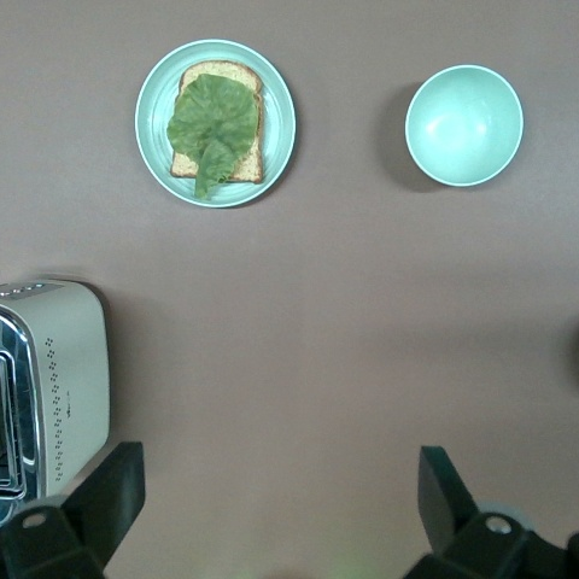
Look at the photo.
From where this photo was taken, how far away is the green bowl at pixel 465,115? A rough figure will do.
Estimated at 58 centimeters.
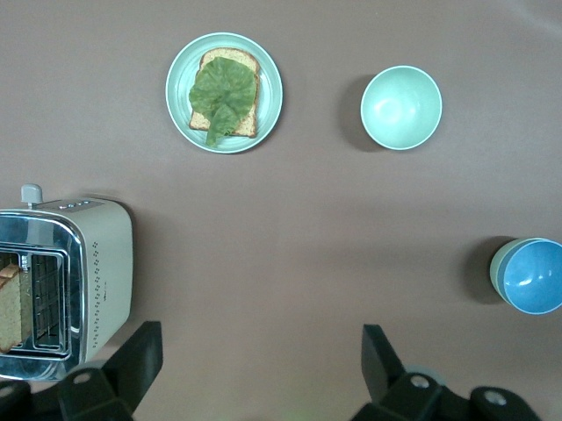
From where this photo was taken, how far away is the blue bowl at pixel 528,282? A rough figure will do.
Estimated at 64 centimeters.
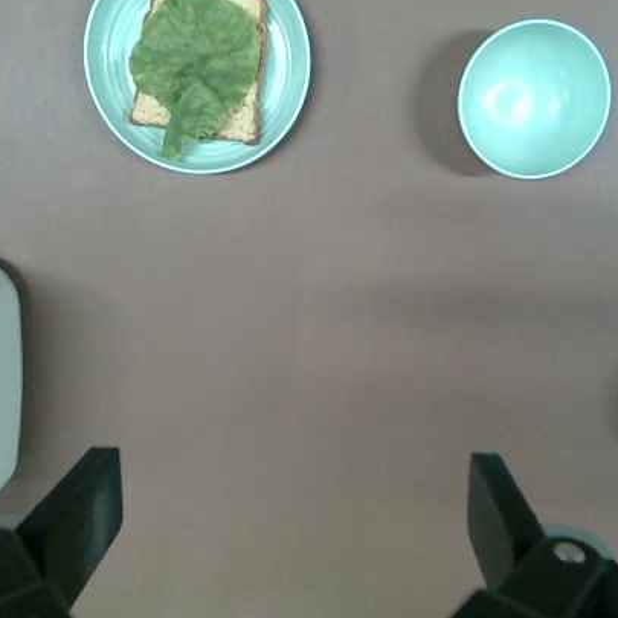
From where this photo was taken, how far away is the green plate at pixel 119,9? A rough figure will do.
Estimated at 53 centimeters.
